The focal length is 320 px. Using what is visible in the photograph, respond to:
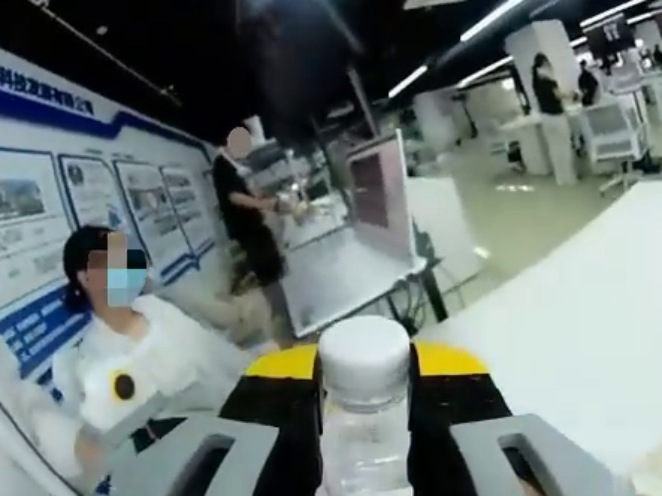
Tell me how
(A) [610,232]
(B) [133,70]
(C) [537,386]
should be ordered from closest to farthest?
(C) [537,386], (A) [610,232], (B) [133,70]

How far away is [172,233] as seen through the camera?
3175mm

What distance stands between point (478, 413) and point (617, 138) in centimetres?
300.0

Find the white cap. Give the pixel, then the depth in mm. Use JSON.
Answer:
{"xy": [363, 357], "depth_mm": 101}

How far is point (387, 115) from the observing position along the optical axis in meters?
4.803

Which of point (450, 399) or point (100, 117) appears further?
point (100, 117)

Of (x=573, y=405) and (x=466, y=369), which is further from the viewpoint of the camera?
(x=573, y=405)

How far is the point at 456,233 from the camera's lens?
2.041 m

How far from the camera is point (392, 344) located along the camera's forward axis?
0.342 ft

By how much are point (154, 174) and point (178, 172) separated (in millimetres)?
784

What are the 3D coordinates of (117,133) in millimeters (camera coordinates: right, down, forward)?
(-2153, -1020, 2459)

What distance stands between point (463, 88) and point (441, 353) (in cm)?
546.4

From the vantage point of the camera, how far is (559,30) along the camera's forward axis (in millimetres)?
3005

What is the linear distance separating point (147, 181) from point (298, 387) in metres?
3.523

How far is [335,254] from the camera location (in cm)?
85.4

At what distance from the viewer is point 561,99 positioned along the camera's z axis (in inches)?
95.66

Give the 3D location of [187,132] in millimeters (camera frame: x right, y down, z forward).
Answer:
(-2499, -1879, 4755)

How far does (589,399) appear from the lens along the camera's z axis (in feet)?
0.884
